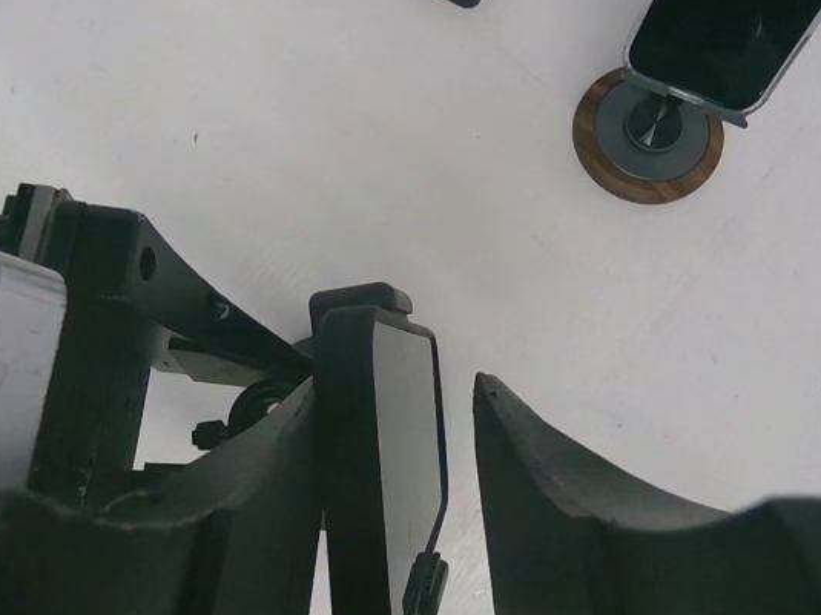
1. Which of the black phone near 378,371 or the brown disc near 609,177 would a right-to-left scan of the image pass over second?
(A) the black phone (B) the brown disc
(A) the black phone
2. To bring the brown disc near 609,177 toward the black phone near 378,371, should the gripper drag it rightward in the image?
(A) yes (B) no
(B) no
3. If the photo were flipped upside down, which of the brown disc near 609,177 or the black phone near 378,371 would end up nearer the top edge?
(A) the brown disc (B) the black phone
(B) the black phone
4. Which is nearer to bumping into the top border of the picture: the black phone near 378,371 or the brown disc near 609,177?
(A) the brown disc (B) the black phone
(A) the brown disc
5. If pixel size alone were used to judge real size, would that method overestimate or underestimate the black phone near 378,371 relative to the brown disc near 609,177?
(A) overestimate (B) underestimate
(A) overestimate
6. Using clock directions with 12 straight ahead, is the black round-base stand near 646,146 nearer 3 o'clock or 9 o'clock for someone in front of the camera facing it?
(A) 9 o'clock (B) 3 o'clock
(A) 9 o'clock
